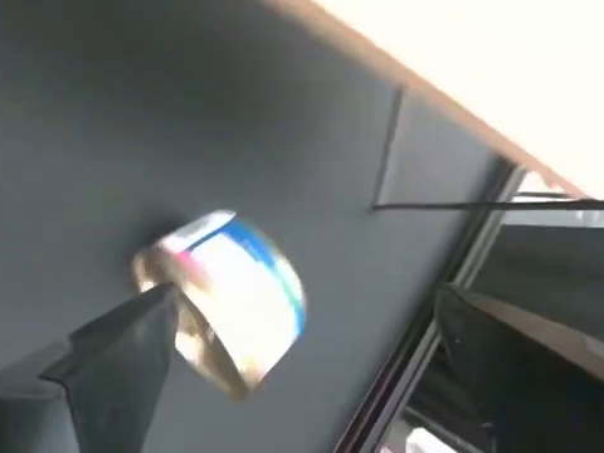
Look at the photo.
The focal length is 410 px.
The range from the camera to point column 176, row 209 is 22.9 cm.
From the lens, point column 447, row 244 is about 38.2 cm away.
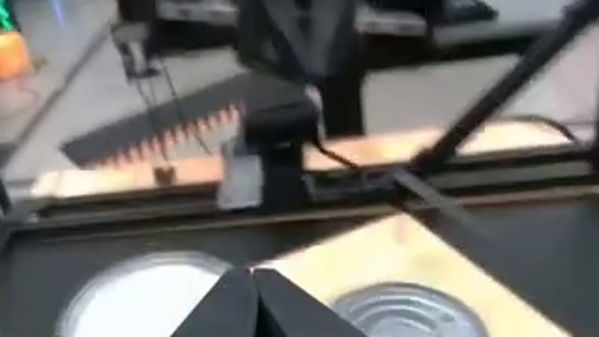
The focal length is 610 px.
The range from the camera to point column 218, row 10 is 38.9 cm.
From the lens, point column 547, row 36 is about 73.1 cm away.
